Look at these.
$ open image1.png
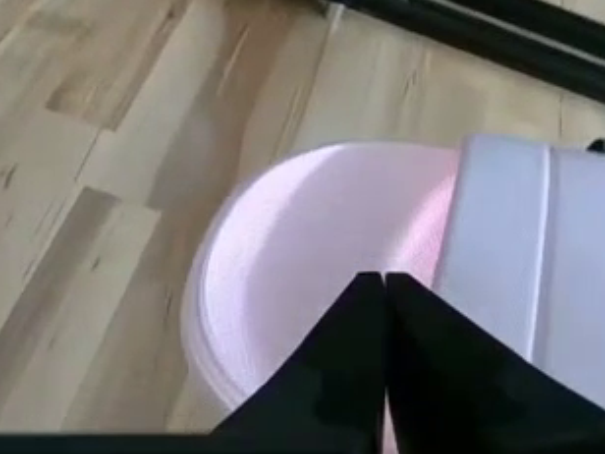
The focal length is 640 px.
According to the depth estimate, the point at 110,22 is 415 millimetres from the camera.
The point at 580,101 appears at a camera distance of 481 millimetres.
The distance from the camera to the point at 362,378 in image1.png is 69 millimetres.
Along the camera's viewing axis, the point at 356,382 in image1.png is 68 millimetres out.
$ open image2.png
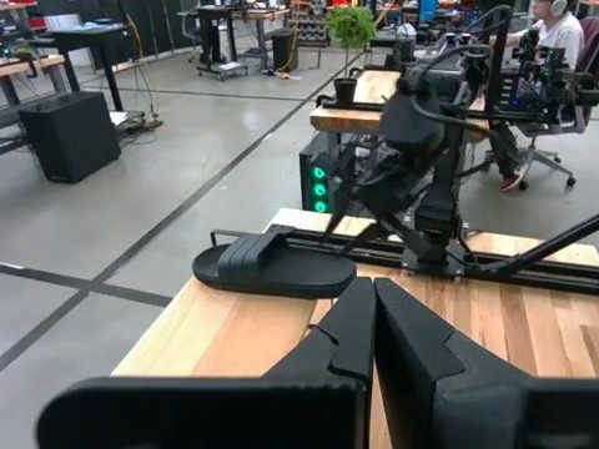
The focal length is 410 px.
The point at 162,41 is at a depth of 6067 millimetres.
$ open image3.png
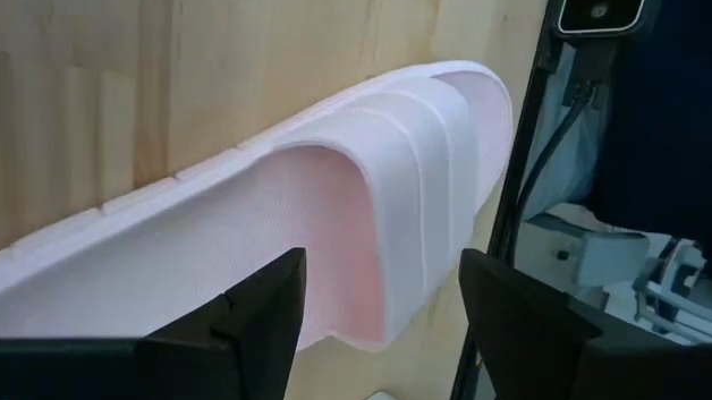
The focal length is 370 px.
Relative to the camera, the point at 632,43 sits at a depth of 206 millimetres.
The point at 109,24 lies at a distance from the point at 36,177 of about 60 millimetres.
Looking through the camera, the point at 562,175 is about 622 millimetres away.
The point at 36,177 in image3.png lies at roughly 128 millimetres from the camera.
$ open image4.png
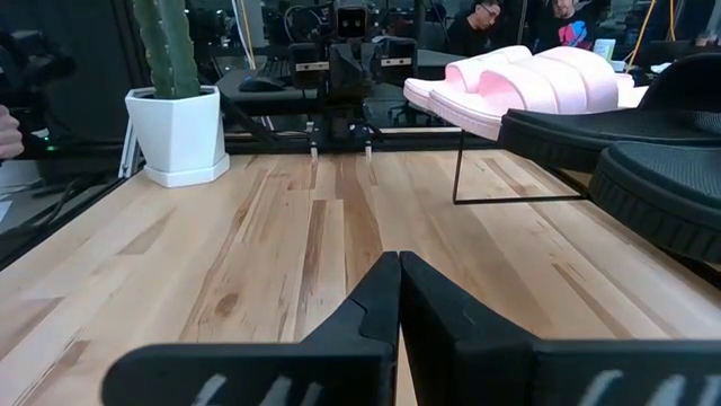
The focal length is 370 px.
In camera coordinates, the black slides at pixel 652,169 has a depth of 158 millimetres.
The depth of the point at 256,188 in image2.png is 3191 millimetres.
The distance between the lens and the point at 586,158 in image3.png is 642 millimetres.
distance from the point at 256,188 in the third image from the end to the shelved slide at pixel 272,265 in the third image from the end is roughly 2635 millimetres
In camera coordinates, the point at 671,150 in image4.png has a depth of 182 millimetres.
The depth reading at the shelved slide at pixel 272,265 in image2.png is 593 millimetres.
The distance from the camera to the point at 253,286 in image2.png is 581 millimetres.
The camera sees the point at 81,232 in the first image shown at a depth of 337 millimetres.
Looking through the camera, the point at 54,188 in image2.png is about 3330 millimetres away.
